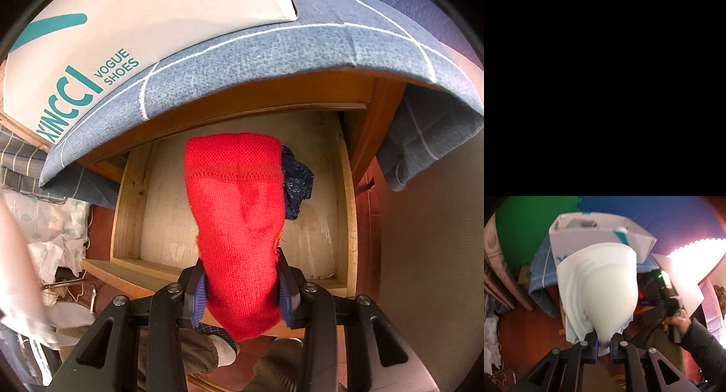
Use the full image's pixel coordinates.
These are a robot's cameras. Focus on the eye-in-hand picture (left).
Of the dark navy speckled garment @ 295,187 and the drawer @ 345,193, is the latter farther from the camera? no
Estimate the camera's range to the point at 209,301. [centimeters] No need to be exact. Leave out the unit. 9
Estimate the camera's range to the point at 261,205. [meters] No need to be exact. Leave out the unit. 0.09
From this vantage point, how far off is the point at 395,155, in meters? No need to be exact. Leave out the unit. 0.14
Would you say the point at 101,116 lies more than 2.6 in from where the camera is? yes
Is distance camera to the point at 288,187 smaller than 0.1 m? no
